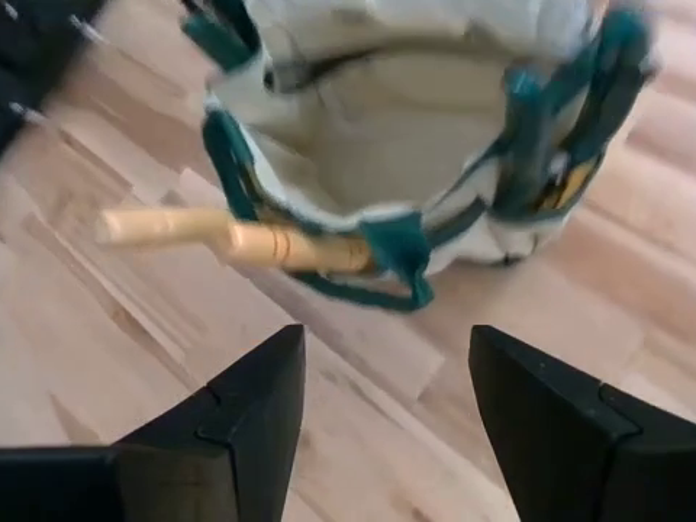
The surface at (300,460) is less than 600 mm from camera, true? yes
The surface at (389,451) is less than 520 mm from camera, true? yes
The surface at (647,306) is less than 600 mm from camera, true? yes
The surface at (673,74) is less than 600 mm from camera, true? yes
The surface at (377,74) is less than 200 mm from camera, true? no
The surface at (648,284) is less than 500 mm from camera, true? yes
